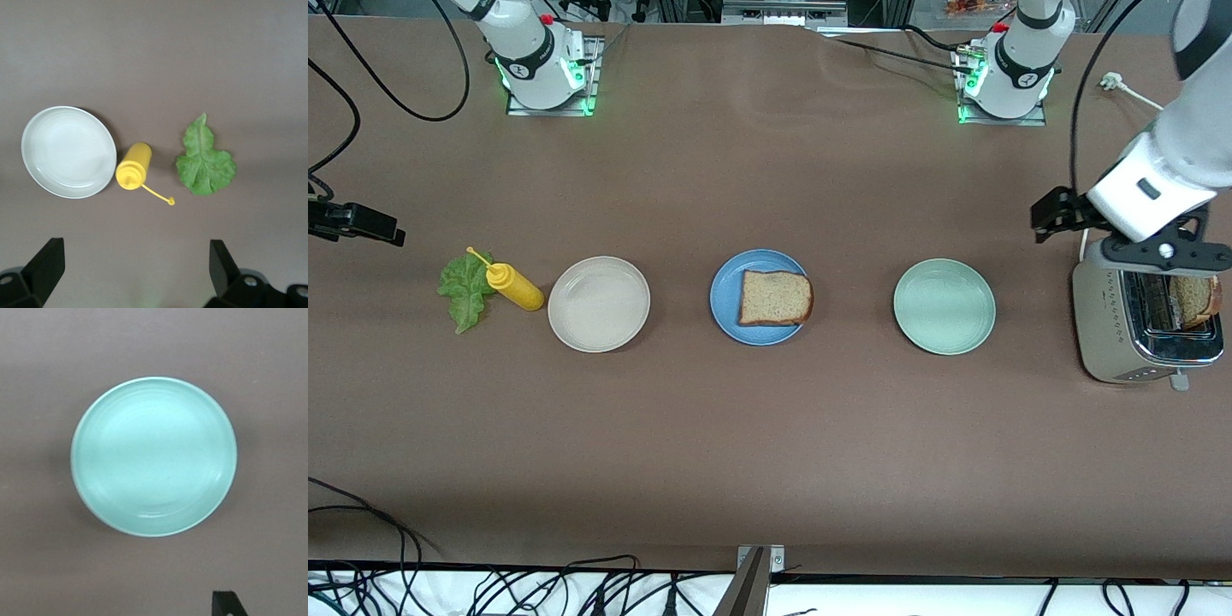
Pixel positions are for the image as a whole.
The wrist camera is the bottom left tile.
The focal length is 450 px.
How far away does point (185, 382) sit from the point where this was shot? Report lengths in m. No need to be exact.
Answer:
About 0.54 m from the camera.
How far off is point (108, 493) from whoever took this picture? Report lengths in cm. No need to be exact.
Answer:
It's 57 cm away.
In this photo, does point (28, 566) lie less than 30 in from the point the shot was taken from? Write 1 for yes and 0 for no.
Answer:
1
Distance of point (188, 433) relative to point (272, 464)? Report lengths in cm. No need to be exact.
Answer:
~12 cm
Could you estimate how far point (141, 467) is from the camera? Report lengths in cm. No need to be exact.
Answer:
It's roughly 57 cm from the lens.
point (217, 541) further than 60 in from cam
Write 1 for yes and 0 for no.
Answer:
0
